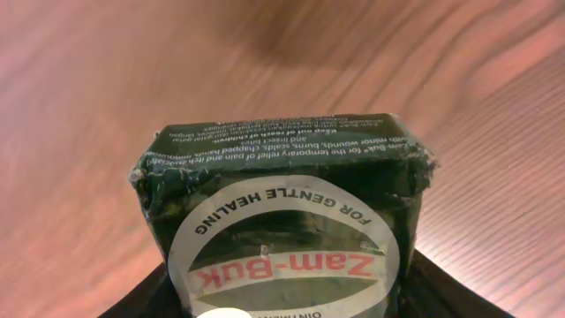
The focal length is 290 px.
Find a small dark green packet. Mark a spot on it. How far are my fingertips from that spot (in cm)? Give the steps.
Where the fingertips would meet: pixel (279, 263), depth ~ 9.5 cm
Small dark green packet: pixel (281, 198), depth ~ 5.5 cm
Forward = object depth - fingertip depth = 5.5 - 9.5 = -4.0 cm
Right of the fingertips ~ 0.0 cm
Down from the fingertips ~ -2.7 cm
Distance = sqrt(forward**2 + right**2 + down**2) = sqrt((-4.0)**2 + 0.0**2 + (-2.7)**2) = 4.8 cm
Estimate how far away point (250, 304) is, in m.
0.064
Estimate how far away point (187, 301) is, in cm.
6.7
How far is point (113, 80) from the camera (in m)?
0.221
